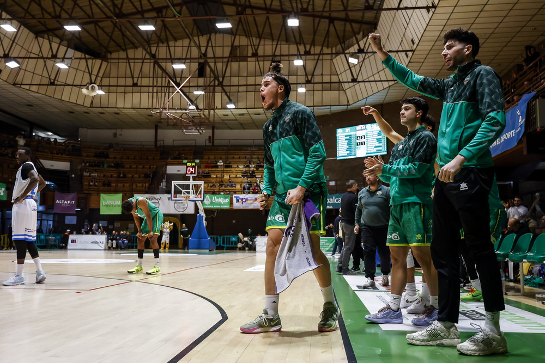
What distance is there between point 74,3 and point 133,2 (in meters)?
2.91

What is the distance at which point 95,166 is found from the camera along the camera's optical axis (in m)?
28.2

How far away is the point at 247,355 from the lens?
7.74ft

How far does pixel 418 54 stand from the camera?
17.1 metres

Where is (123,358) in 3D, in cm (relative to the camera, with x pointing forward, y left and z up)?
(228, 82, -98)

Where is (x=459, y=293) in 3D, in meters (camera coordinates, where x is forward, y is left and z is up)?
(2.63, -1.20, -0.72)

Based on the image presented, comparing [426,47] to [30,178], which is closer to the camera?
[30,178]

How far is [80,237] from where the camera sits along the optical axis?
74.3 ft

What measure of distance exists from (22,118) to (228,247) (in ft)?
58.0

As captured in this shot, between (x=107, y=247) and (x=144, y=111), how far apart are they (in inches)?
366

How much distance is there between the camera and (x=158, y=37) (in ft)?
80.1

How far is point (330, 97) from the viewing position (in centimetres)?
2423

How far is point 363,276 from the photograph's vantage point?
781cm

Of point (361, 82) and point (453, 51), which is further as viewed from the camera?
point (361, 82)

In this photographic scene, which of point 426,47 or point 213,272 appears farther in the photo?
point 426,47

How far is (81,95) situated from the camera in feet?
82.9

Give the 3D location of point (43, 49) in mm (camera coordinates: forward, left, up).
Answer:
(23344, 13026, 7546)

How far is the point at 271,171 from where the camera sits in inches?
134

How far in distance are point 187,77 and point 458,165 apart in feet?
83.2

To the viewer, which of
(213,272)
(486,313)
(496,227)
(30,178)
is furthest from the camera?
(213,272)

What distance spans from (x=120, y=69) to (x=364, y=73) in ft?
49.4

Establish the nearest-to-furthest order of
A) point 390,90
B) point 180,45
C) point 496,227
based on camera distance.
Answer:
point 496,227
point 390,90
point 180,45

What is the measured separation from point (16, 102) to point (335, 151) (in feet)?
66.2
